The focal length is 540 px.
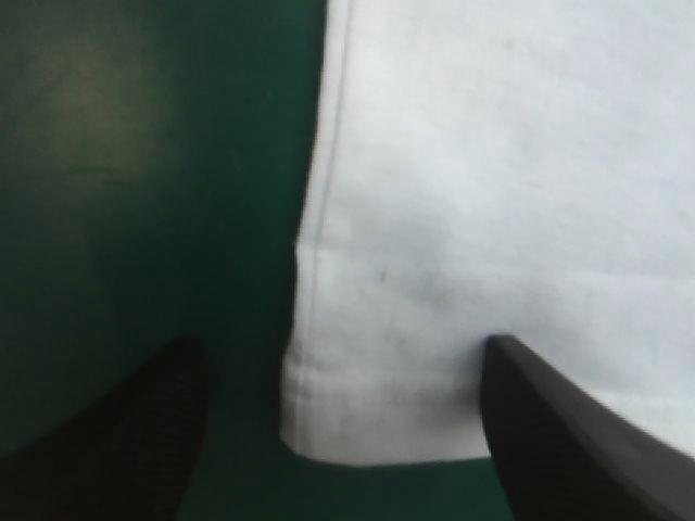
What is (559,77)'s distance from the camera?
101 millimetres

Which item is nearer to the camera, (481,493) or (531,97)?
(531,97)

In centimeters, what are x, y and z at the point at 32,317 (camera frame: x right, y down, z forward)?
(-6.5, 1.8, 11.4)

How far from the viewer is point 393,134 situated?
0.102 metres

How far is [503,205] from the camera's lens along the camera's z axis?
0.361 ft

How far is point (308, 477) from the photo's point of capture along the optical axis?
0.441 ft

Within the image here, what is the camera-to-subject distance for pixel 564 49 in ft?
0.325

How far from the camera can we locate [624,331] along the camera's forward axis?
0.123m

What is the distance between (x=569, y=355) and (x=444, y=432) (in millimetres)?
35

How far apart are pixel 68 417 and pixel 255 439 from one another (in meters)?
0.043

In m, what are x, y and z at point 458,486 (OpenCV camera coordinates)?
(0.029, 0.064, 0.137)

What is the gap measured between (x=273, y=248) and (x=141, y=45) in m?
0.044

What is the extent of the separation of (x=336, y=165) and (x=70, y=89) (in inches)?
1.94

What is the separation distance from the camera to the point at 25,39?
0.092m

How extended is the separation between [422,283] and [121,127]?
67mm

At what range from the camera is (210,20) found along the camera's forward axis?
0.302ft

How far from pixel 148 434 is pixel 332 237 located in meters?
0.048

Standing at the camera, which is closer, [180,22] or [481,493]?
[180,22]

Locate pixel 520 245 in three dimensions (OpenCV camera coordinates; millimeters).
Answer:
(37, 3, 113)

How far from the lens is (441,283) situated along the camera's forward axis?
0.377 feet
